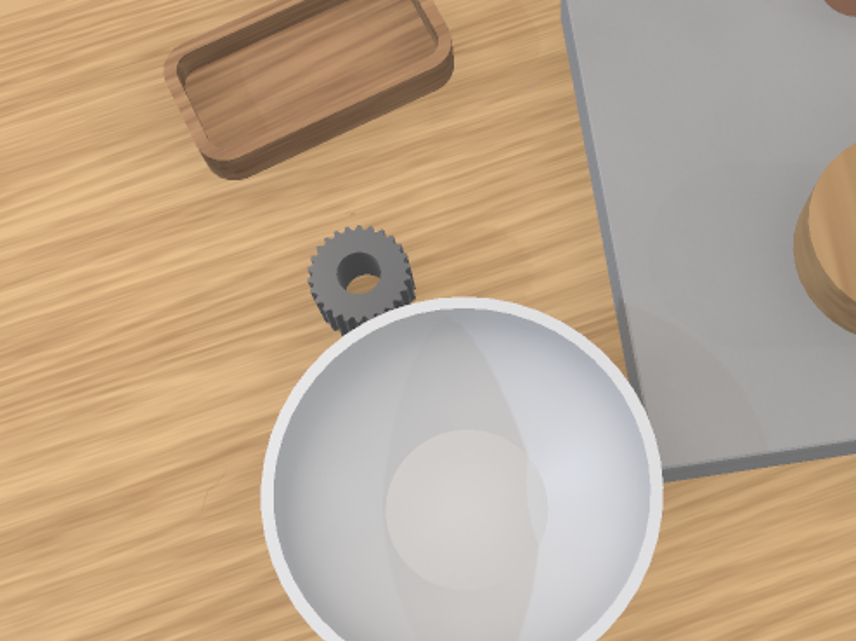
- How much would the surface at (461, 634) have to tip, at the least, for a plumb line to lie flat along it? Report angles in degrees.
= 51
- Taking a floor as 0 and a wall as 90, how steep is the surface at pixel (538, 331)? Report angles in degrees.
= 78
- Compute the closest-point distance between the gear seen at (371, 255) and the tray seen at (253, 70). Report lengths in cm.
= 3.1
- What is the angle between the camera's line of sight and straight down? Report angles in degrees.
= 20
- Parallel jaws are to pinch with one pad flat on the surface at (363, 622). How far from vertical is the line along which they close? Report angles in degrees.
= 52
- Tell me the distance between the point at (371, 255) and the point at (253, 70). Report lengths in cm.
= 6.8
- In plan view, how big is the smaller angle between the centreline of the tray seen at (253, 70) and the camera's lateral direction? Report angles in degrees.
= 26
